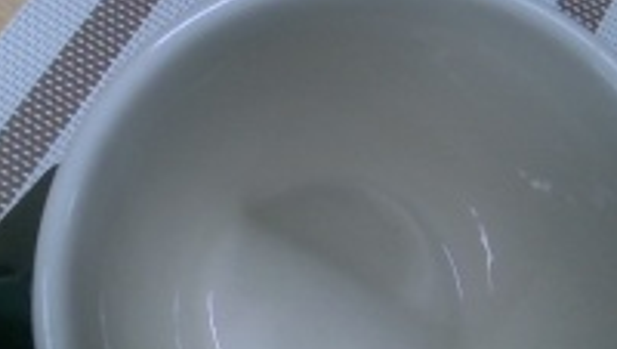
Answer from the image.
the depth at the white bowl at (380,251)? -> In camera coordinates, the white bowl at (380,251) has a depth of 10.1 cm.
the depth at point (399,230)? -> In camera coordinates, point (399,230) has a depth of 10.0 cm.
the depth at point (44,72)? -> In camera coordinates, point (44,72) has a depth of 14.9 cm.
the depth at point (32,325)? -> In camera coordinates, point (32,325) has a depth of 6.8 cm.
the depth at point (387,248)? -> In camera coordinates, point (387,248) has a depth of 10.1 cm.
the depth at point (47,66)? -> In camera coordinates, point (47,66) has a depth of 14.9 cm.
